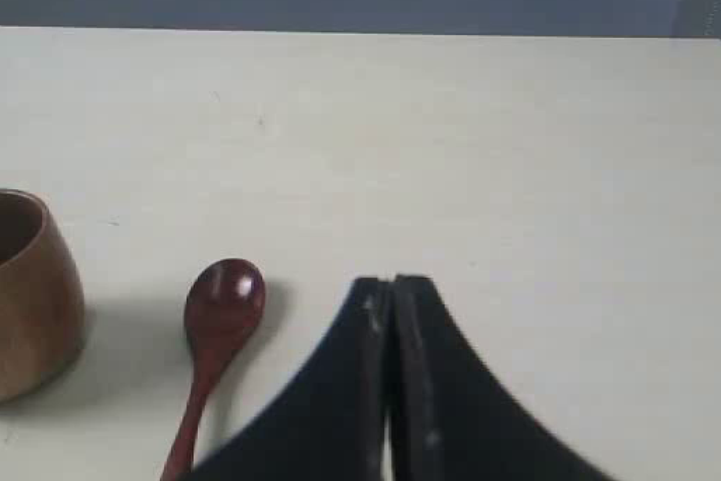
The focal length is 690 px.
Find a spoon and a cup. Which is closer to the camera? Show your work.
Spoon: at (226, 299), depth ≈ 35.7 cm
Cup: at (17, 302), depth ≈ 28.7 cm
Comparison: 28.7 < 35.7
Closer: cup
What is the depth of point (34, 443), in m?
0.300
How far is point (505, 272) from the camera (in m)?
0.399
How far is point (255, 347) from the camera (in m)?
0.348
